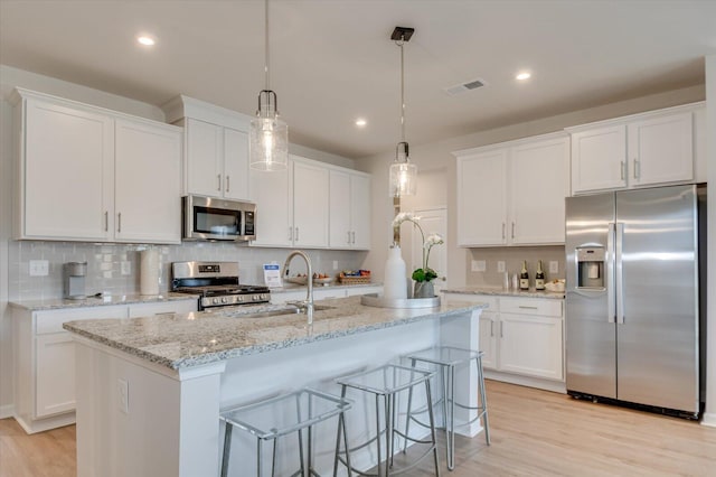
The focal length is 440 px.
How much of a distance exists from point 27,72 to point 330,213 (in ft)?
10.8

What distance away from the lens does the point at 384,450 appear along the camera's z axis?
8.79 ft

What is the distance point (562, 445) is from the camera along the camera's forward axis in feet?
9.47

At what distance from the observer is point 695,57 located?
10.7 feet

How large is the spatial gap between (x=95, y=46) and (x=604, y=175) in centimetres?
420

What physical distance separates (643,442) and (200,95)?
4412 millimetres

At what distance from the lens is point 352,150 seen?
601 cm

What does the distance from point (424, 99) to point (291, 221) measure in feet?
6.78

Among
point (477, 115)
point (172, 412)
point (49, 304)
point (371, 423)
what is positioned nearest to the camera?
point (172, 412)

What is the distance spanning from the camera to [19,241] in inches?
134

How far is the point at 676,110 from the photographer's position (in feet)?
11.6

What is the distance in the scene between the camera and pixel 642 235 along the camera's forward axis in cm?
352

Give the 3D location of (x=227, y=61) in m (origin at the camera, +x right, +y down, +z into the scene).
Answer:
(-0.99, -1.34, 3.31)

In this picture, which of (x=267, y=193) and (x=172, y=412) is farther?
(x=267, y=193)

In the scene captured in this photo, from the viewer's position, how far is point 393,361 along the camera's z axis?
2738 millimetres

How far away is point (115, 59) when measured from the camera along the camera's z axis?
3.27 meters

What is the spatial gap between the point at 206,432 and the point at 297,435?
0.79 metres

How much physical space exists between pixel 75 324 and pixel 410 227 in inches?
175

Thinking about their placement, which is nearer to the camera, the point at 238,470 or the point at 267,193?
the point at 238,470

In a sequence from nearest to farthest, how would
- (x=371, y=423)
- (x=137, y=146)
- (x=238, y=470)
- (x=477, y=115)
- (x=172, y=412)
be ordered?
(x=172, y=412), (x=238, y=470), (x=371, y=423), (x=137, y=146), (x=477, y=115)

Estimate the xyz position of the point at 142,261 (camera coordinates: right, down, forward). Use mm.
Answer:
(-1936, 206, 3932)

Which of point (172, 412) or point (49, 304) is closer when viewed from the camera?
point (172, 412)

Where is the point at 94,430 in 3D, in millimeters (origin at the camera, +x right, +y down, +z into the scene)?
(-1165, 849, 1935)
